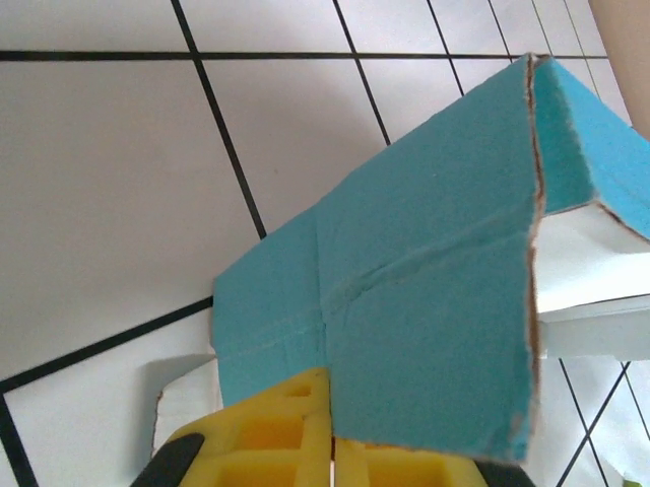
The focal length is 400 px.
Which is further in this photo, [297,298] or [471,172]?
[297,298]

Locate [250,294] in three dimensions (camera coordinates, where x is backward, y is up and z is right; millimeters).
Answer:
(-130, -16, -24)

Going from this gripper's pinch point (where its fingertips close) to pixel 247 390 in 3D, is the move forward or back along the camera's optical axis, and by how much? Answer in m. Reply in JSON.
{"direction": "forward", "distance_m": 0.034}

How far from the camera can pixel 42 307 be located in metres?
0.12

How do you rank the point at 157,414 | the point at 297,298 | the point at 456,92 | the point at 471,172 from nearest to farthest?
the point at 471,172
the point at 297,298
the point at 157,414
the point at 456,92

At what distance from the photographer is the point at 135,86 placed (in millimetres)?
153

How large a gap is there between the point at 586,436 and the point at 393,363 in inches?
12.72

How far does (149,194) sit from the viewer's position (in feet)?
0.49

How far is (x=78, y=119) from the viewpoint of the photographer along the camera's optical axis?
0.456 feet

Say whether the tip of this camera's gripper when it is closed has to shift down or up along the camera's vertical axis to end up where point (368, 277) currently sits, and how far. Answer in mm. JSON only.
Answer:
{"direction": "up", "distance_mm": 28}

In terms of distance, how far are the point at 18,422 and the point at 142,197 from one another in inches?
3.10

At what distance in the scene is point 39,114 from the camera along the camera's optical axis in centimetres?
13.2

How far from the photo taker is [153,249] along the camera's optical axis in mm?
145

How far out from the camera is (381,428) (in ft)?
0.21

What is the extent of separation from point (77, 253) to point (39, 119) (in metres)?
0.05

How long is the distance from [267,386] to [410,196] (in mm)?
76

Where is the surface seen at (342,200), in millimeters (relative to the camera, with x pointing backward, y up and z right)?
(-91, 10, 4)

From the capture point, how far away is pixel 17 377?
116mm

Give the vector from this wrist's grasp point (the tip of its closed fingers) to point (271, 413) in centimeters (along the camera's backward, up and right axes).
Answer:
(2.3, 0.4, -1.1)

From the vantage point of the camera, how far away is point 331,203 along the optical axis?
9.5cm

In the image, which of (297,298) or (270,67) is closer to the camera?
(297,298)

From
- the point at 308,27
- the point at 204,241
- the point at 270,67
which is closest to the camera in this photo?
the point at 204,241

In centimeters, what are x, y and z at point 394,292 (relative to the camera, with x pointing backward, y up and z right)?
(-6.7, -0.8, 1.2)

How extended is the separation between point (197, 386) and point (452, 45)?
0.957 feet

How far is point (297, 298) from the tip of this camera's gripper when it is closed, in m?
0.03

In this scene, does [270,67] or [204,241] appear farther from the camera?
[270,67]

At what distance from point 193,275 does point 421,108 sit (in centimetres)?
18.7
